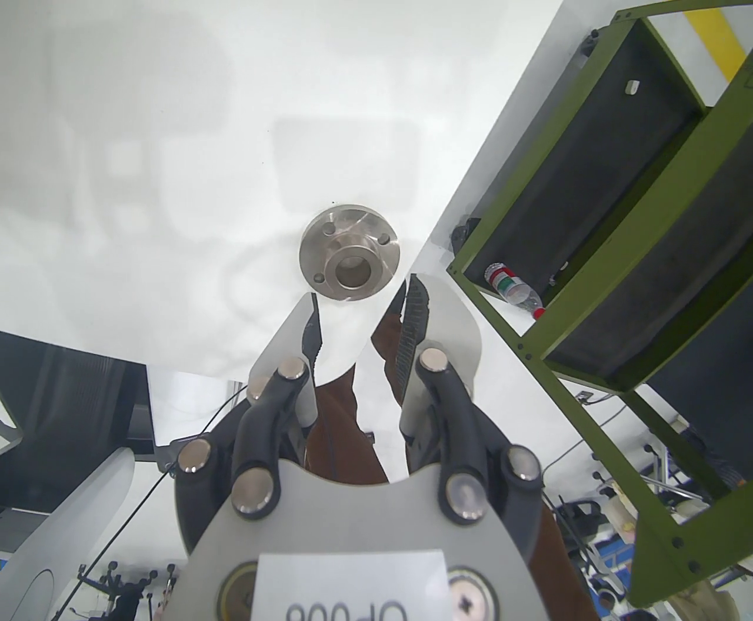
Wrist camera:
- Suppose the camera sits at the origin with axes x right, y down, z forward. Where, in inches, is the small bottle?
= (14.4, -2.9, 29.6)
- x, y, z in inches of the round metal flange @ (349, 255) relative to the camera (x right, y down, z forward)?
= (-0.3, -0.9, 5.5)
